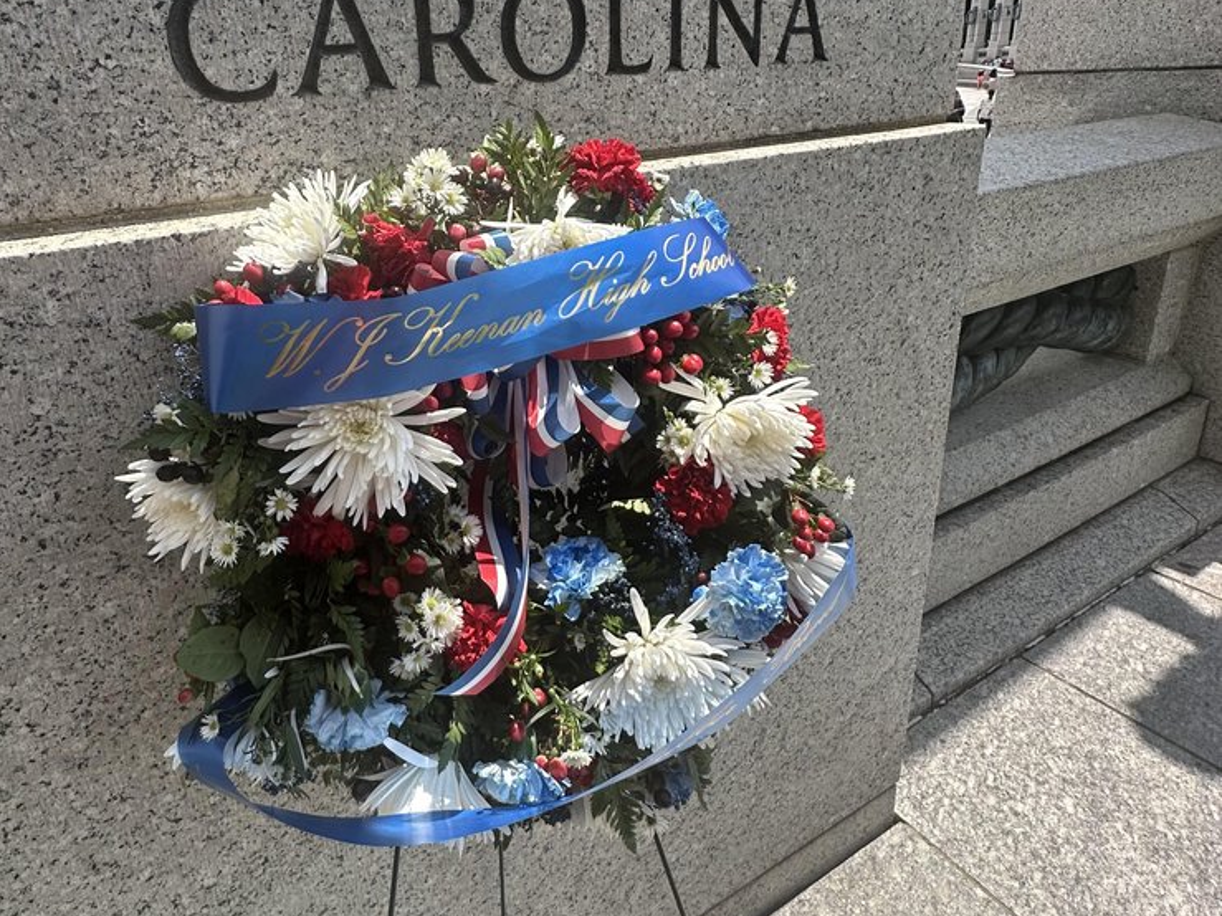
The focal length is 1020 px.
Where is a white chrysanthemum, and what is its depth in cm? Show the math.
Location: (362, 453)
Endpoints: (268, 445), (450, 448)
Size in the image = sqrt((450 - 268)^2 + (448 - 445)^2) = 182 px
Physical size ≈ 13.7 cm
Distance = focal length * physical size / size in the image = 1020 * 13.7 / 182 = 76.8 cm
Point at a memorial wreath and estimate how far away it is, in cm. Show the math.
Location: (482, 498)
Endpoints: (291, 820), (667, 195)
Size in the image = sqrt((667 - 291)^2 + (820 - 195)^2) = 729 px
Physical size ≈ 59.9 cm
Distance = focal length * physical size / size in the image = 1020 * 59.9 / 729 = 83.8 cm
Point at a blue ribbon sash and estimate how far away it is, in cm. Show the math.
Location: (460, 321)
Endpoints: (207, 374), (738, 262)
Size in the image = sqrt((738 - 207)^2 + (374 - 262)^2) = 543 px
Physical size ≈ 42.2 cm
Distance = focal length * physical size / size in the image = 1020 * 42.2 / 543 = 79.3 cm
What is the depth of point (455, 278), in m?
0.810
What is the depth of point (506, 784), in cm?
79.1
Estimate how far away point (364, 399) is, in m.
0.767
